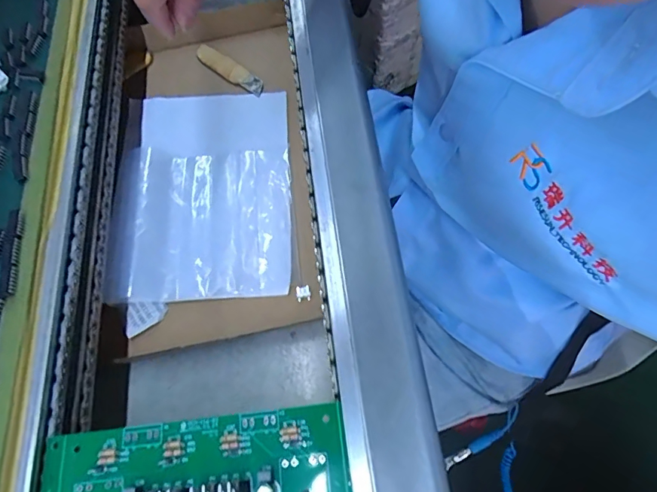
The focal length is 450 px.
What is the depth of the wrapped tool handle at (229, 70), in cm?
48.5
